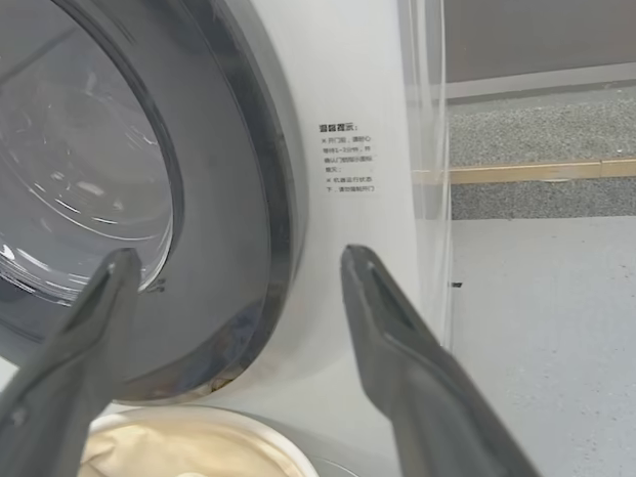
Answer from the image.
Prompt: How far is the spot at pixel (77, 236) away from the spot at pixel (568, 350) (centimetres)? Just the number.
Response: 65.1

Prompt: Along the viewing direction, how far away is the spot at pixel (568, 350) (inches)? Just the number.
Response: 29.5

